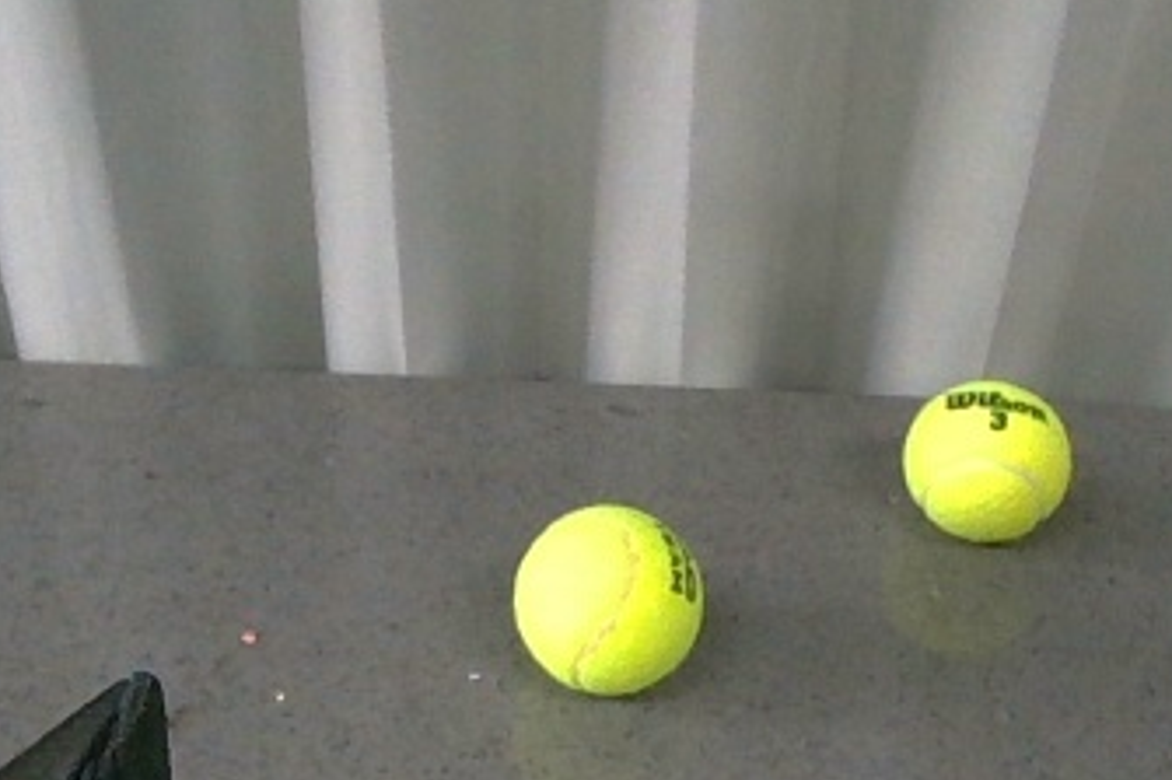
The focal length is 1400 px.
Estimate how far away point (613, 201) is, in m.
0.670
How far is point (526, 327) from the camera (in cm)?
72.6
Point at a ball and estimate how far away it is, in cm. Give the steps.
Position in the image: (606, 578)
Opposite edges: (541, 532), (674, 666)
Span in the image = sqrt((674 - 541)^2 + (666 - 532)^2) = 189 px
Real span ≈ 6.6 cm
Depth = focal length * real span / span in the image = 1400 * 6.6 / 189 = 48.9 cm
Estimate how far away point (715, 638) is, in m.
0.541
